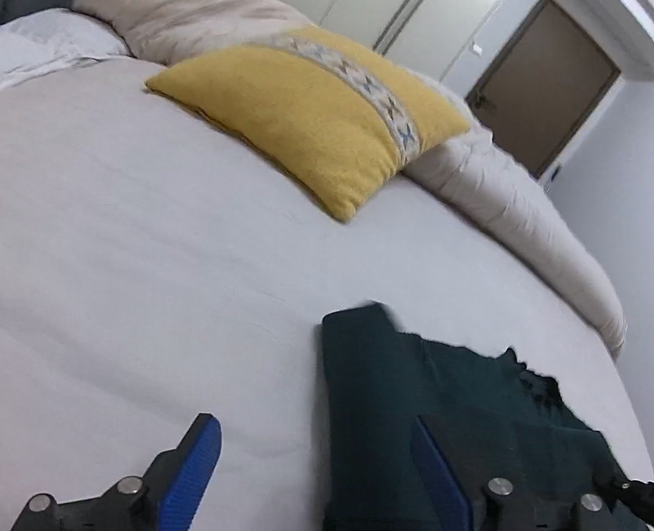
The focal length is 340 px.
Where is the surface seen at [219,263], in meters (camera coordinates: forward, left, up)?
(0.242, 0.078, 0.003)

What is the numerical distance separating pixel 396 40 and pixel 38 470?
2202 mm

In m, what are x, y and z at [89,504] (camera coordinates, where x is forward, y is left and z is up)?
(0.053, 0.060, -0.056)

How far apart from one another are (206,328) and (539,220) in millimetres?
740

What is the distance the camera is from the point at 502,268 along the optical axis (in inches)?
23.17

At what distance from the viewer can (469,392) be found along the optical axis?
0.838ft

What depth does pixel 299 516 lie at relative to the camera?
132 millimetres

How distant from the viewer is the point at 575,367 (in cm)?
47.3

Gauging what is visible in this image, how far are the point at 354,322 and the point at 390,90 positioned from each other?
409mm

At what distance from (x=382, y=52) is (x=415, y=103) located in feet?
5.251

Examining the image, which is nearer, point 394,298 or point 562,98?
point 394,298

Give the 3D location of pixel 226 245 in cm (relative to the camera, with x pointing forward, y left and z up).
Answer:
(26.0, 7.8, 1.7)

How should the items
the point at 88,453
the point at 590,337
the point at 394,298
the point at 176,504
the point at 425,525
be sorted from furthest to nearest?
1. the point at 590,337
2. the point at 394,298
3. the point at 425,525
4. the point at 88,453
5. the point at 176,504

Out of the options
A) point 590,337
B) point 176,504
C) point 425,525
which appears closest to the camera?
point 176,504

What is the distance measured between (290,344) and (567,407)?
0.380 metres

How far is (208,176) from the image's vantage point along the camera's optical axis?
12.90 inches

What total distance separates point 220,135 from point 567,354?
0.660 metres

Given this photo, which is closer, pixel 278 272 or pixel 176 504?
pixel 176 504

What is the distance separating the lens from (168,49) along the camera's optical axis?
59.0 cm

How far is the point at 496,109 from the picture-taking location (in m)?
2.250

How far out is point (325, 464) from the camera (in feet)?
0.531

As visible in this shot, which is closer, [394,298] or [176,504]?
[176,504]

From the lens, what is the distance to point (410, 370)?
8.47 inches
